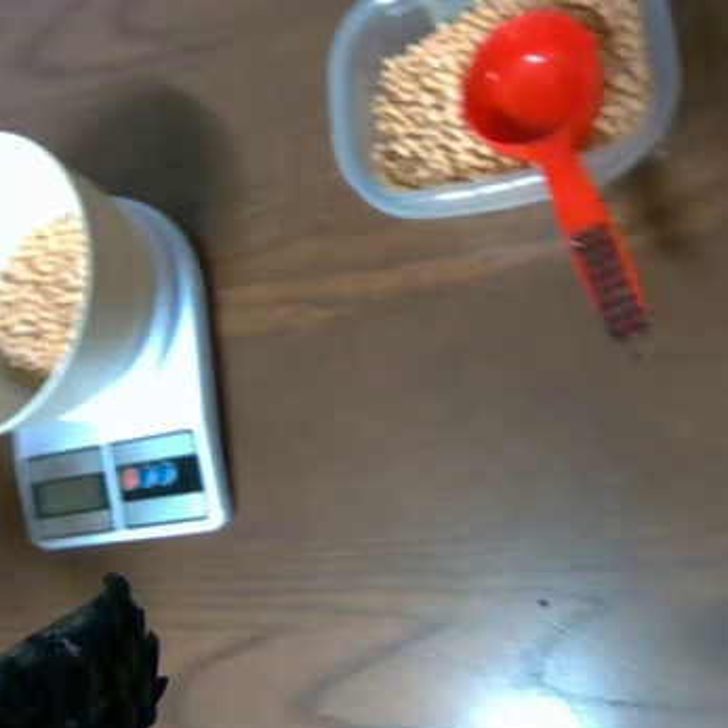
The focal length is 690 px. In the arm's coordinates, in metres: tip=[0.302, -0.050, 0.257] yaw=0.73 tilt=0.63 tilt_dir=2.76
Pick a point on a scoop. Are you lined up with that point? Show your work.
Scoop: at (537, 72)
Spot straight below the gripper: (624, 508)
Error right in the image ≈ -0.030 m
Error up in the image ≈ 0.204 m
Image right, in the arm's axes = (cos(yaw), sin(yaw)) = (cos(0.73), sin(0.73)) = (0.745, 0.667)
Image up, in the arm's axes = (-sin(yaw), cos(yaw)) = (-0.667, 0.745)
Move = error right × image right + error up × image up = -0.030 × (0.745, 0.667) + 0.204 × (-0.667, 0.745) = (-0.158, 0.132) m
Target = tip + move = (0.302, -0.050) + (-0.158, 0.132) = (0.144, 0.082) m
Distance to move = √((-0.158)² + 0.132²) = 0.206 m
Lined up (within 0.02 m)? 0.206 ≥ 0.02, so no
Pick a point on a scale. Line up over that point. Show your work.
Scale: at (120, 470)
Spot straight below the gripper: (624, 508)
Error right in the image ≈ -0.306 m
Error up in the image ≈ 0.015 m
Image right, in the arm's axes = (cos(yaw), sin(yaw)) = (cos(0.73), sin(0.73)) = (0.745, 0.667)
Image up, in the arm's axes = (-sin(yaw), cos(yaw)) = (-0.667, 0.745)
Move = error right × image right + error up × image up = -0.306 × (0.745, 0.667) + 0.015 × (-0.667, 0.745) = (-0.238, -0.193) m
Target = tip + move = (0.302, -0.050) + (-0.238, -0.193) = (0.064, -0.243) m
Distance to move = √((-0.238)² + (-0.193)²) = 0.306 m
Lined up before moving (within 0.02 m)? 0.306 ≥ 0.02, so no
